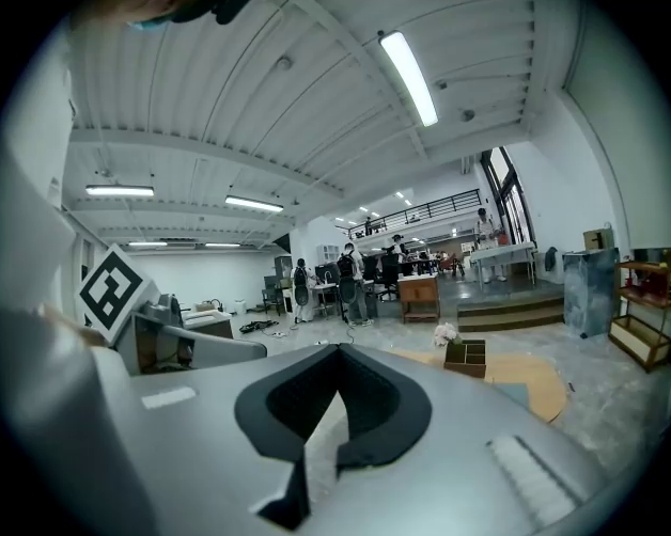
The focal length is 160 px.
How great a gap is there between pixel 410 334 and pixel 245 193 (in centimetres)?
377.8

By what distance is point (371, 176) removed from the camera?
2831 millimetres

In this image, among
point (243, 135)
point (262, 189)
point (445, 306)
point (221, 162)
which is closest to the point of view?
point (243, 135)

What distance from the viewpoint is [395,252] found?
3.695 meters

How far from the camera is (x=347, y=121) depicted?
1.537 m

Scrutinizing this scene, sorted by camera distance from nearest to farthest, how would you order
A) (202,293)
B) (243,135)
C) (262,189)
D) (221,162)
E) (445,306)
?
(243,135) < (221,162) < (445,306) < (262,189) < (202,293)

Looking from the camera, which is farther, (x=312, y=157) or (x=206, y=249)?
(x=206, y=249)

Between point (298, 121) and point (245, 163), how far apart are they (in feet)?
2.963

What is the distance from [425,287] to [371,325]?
1125 millimetres

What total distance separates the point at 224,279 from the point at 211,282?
505mm

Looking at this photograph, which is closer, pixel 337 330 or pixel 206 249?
pixel 337 330

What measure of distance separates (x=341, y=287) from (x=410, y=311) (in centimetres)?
130.5

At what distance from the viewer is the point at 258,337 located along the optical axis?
277.9 centimetres

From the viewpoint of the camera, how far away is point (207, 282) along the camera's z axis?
188.97 inches

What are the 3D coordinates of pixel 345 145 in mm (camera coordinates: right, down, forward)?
(140, -1766, 1987)

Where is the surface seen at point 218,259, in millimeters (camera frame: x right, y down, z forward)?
(-4177, -277, 5036)

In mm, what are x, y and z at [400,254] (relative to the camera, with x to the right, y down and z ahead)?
(1543, -318, 3671)

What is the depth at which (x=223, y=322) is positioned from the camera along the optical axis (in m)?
1.166

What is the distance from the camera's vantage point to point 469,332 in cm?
153.9

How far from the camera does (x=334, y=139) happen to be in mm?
1835

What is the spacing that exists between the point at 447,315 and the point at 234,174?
4.137 metres

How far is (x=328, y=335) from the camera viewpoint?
253.7cm

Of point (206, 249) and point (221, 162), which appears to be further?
point (206, 249)
